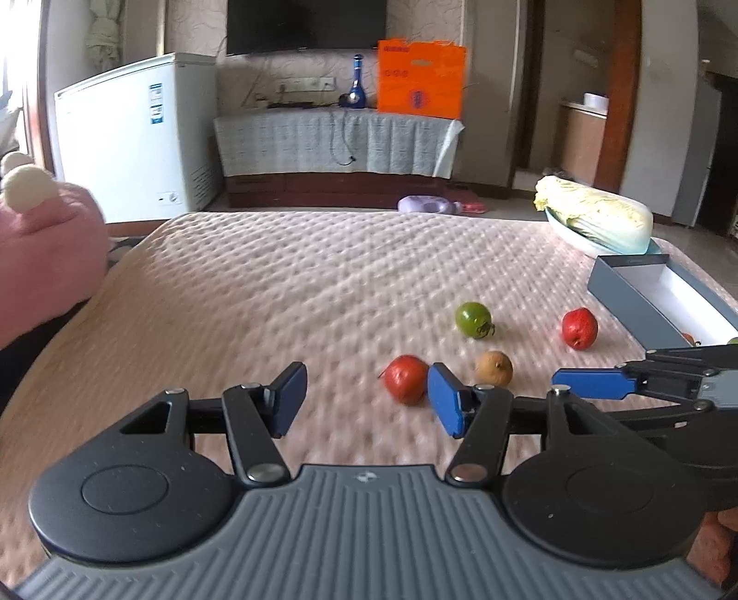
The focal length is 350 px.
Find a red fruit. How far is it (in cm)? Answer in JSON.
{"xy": [580, 323], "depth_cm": 24.9}
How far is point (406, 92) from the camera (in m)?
1.461
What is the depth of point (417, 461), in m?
0.179
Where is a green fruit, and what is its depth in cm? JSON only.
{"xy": [475, 323], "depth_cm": 25.9}
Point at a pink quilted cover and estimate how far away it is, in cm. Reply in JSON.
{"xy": [213, 305], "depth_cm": 28.7}
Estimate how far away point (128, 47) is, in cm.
142.4
